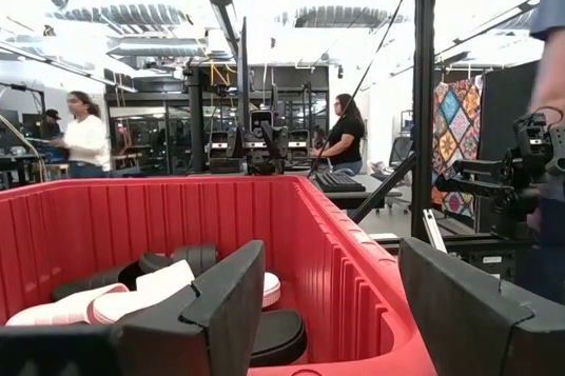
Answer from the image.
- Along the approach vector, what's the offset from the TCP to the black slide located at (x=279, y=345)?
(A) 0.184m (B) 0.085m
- (A) 0.184m
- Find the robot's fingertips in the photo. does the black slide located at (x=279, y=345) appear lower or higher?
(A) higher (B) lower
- (B) lower
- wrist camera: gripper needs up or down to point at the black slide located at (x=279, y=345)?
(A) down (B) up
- (A) down
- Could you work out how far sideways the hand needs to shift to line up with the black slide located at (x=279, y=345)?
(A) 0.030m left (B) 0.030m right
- (A) 0.030m left
